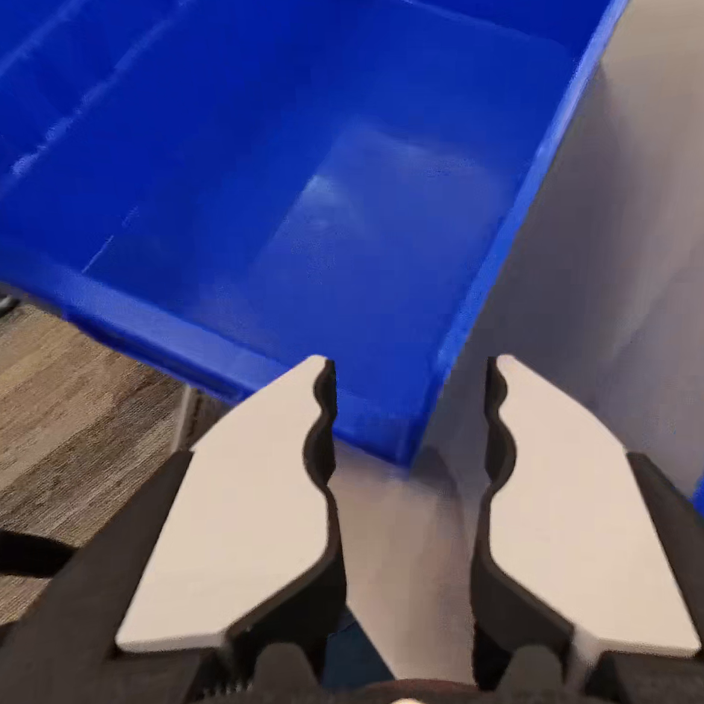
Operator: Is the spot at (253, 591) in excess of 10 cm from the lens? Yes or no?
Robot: no
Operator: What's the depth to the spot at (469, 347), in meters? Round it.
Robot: approx. 0.22 m
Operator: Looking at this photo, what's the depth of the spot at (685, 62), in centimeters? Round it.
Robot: approx. 27 cm
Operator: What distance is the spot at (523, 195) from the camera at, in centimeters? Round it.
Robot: approx. 14 cm
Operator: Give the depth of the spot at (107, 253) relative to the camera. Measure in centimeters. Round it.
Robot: approx. 26 cm
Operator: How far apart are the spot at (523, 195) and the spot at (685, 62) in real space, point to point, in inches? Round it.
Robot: approx. 9 in
